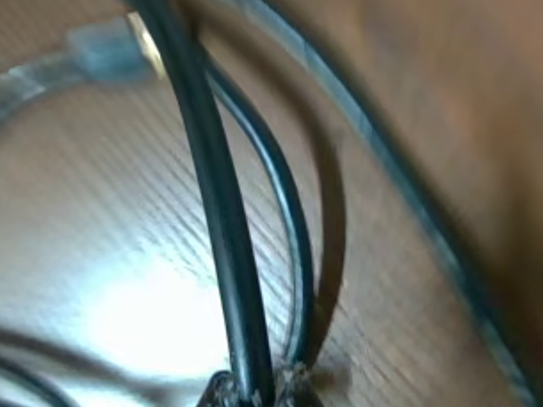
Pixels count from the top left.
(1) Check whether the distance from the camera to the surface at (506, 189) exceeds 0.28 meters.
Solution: no
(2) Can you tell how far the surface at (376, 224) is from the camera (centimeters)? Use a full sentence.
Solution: From the lens, the surface at (376, 224) is about 14.6 centimeters away.
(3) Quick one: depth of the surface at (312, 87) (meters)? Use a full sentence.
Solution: In camera coordinates, the surface at (312, 87) has a depth of 0.150 meters.
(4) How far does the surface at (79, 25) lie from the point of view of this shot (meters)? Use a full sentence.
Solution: The surface at (79, 25) appears at a camera distance of 0.169 meters.
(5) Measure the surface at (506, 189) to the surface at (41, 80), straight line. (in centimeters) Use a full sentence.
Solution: The surface at (506, 189) and the surface at (41, 80) are 13.3 centimeters apart.
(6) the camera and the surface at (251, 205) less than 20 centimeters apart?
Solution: yes
